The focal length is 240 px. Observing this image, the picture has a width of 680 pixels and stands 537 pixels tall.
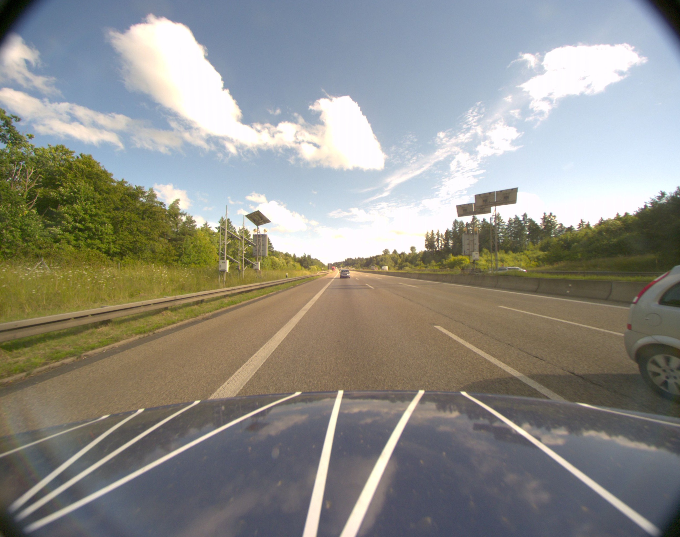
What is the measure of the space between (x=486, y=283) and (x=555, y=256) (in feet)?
154

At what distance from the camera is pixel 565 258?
4442cm

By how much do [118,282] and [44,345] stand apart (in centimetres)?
718

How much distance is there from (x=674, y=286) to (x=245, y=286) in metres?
15.7

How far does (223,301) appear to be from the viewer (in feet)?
38.1

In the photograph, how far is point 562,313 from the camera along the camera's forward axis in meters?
3.90

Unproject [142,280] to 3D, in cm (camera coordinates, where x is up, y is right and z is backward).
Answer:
(-45, -963, -1159)

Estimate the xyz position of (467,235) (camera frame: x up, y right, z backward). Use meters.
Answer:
(3.29, 11.62, -22.02)

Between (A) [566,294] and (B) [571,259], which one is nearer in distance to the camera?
(A) [566,294]

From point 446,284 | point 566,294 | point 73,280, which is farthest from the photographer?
point 446,284

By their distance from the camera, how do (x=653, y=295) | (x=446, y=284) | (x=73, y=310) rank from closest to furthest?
(x=653, y=295) → (x=73, y=310) → (x=446, y=284)

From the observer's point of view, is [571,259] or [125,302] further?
[571,259]

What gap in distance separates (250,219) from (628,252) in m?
53.7

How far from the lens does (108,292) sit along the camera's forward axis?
32.1 ft

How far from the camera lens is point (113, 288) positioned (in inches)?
390

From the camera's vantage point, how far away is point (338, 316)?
8.43 metres

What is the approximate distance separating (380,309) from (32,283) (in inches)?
479

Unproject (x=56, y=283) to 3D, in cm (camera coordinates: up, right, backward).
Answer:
(-47, -1048, -878)

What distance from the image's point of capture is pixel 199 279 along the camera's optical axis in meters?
15.0

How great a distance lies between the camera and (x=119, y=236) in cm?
4013

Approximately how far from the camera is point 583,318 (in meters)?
3.51

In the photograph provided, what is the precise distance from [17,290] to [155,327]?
15.8ft

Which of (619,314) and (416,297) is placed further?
(416,297)
